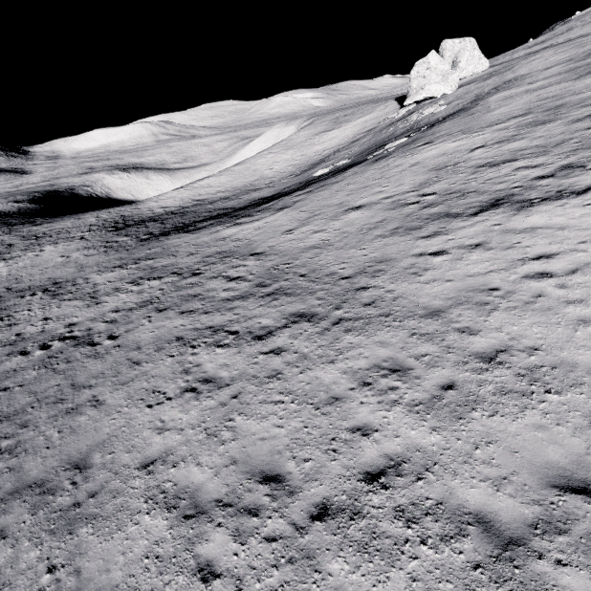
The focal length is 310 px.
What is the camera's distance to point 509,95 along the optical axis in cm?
2820

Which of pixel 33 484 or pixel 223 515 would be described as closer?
pixel 223 515

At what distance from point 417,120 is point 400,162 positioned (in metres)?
19.7

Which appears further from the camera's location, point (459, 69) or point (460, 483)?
point (459, 69)

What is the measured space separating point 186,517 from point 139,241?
31.2 m

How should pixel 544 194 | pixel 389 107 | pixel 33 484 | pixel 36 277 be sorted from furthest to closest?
pixel 389 107 > pixel 36 277 > pixel 544 194 > pixel 33 484

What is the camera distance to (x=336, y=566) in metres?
5.27

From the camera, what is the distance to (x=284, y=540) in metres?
5.79

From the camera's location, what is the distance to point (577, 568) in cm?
452

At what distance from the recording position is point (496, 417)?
656cm

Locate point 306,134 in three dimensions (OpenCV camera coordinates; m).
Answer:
(2.29, -34.56, 65.77)

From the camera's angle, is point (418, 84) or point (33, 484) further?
point (418, 84)

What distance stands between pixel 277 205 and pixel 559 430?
2496 centimetres

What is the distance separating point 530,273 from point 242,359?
960 centimetres

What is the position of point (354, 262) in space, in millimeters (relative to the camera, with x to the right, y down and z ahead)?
(2597, -1466, 13627)

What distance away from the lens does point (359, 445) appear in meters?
6.94

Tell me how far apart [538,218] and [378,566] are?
12602mm

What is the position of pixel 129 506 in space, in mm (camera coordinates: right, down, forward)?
(-3940, 4998, 7186)

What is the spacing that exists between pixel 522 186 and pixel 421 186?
500cm

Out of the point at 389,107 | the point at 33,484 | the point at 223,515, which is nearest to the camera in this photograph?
the point at 223,515

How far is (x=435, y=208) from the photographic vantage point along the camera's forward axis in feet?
49.3

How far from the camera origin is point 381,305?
421 inches

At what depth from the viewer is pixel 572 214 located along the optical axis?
11.2 m
